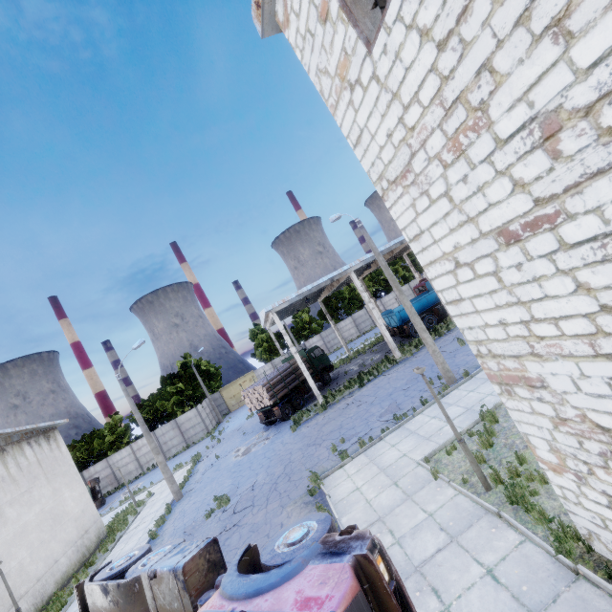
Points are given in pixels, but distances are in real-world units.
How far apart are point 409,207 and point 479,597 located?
6826 millimetres

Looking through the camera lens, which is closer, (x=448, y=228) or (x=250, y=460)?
(x=448, y=228)

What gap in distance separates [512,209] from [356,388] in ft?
64.8

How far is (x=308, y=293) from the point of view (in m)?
23.3

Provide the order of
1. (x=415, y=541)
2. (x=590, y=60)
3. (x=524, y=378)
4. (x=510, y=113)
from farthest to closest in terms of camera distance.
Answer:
(x=415, y=541) > (x=524, y=378) > (x=510, y=113) > (x=590, y=60)

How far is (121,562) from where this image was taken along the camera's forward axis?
7.62 m

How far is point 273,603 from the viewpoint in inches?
135

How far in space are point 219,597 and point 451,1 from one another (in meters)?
7.39

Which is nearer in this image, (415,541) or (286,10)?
(286,10)

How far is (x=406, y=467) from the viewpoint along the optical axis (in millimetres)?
10000

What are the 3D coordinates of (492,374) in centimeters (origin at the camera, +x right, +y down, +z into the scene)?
(319, 117, 521)

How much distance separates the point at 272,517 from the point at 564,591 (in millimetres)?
9196

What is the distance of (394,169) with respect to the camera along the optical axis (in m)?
4.94

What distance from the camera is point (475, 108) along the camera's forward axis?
332cm

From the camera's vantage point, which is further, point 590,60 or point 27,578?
point 27,578

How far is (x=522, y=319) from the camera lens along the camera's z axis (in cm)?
412

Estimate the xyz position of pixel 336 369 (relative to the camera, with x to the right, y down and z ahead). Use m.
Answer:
(3.31, 6.99, 33.66)

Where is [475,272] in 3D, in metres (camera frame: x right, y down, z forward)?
(2.47, -0.49, 4.45)

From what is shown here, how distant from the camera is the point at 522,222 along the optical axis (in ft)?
11.4

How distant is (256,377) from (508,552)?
143ft

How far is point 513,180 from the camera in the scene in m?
3.33

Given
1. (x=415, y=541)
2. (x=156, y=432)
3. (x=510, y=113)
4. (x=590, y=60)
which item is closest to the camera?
(x=590, y=60)

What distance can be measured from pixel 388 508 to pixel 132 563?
6636 mm
